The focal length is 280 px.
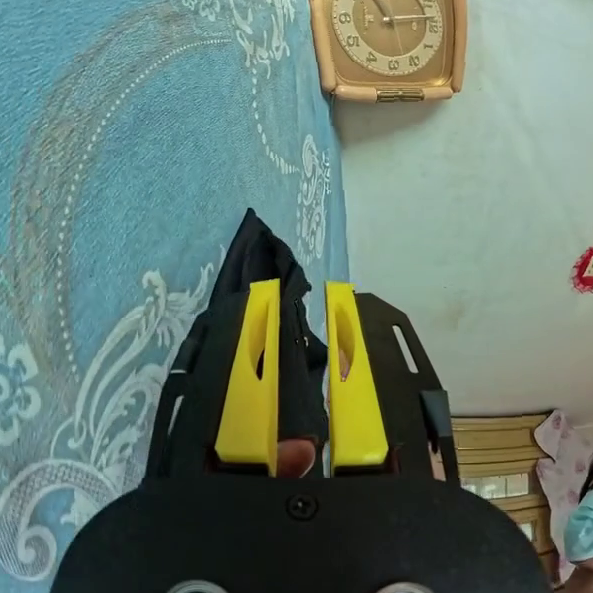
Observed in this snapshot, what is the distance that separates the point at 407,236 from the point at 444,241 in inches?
6.50

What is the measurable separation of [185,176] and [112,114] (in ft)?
0.27

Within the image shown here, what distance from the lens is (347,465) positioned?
0.203ft

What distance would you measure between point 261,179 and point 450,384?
2.10 m

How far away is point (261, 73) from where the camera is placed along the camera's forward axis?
29.4cm

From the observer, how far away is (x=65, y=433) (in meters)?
0.10

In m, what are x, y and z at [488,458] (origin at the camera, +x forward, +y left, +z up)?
(1.921, -1.724, -1.463)

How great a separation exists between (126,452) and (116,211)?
0.15 m

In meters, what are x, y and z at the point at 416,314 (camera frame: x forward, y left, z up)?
(1.417, -0.641, -0.096)

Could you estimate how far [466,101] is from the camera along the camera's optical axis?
0.68 m

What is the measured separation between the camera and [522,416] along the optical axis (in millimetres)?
2063

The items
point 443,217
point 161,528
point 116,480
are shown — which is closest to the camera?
point 161,528

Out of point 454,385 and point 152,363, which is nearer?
point 152,363

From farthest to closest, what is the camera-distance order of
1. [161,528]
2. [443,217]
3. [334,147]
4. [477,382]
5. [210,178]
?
[477,382]
[443,217]
[334,147]
[210,178]
[161,528]

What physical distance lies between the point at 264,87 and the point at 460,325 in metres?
1.52

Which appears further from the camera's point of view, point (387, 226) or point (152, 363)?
point (387, 226)

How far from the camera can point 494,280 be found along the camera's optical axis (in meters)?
1.15

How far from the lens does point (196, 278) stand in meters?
0.23

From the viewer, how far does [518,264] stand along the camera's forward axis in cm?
105.1

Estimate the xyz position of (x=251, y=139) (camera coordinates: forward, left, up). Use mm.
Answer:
(297, 53, 184)

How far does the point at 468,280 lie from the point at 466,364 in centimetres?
78.8

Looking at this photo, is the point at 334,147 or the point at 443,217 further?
the point at 443,217

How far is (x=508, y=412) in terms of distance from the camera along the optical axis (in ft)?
6.84
